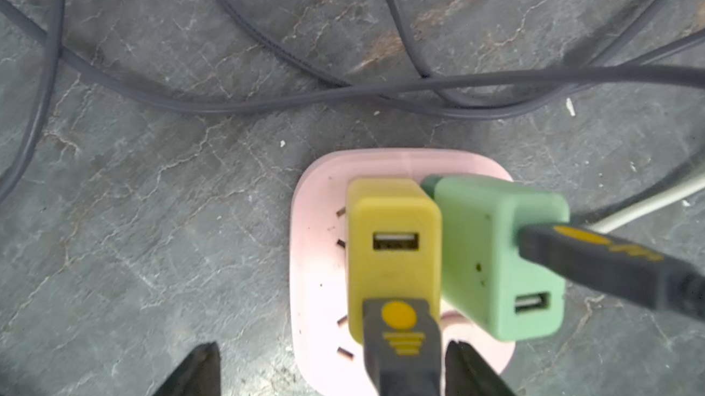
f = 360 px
Question: If the two were slid sideways, each keeping its distance from the camera, until they overlapped in the picture, which of the green charger at <501, 289> or the pink power strip would be partly hidden?
[A] the green charger [B] the pink power strip
Answer: [B] the pink power strip

Question: Starting at the green charger at <501, 289> and applying the offset to the pink power strip twice, on which side of the pink power strip do you land, right or left?
[A] right [B] left
Answer: [B] left

Question: Cutting a taut straight cable from the camera to each object, which object, the pink power strip or the yellow charger at <393, 213>, gets the shorter cable?
[A] the yellow charger [B] the pink power strip
Answer: [A] the yellow charger

Question: Would the green charger at <501, 289> mostly fit inside a crop of the image's right half?
[A] no [B] yes
Answer: [B] yes

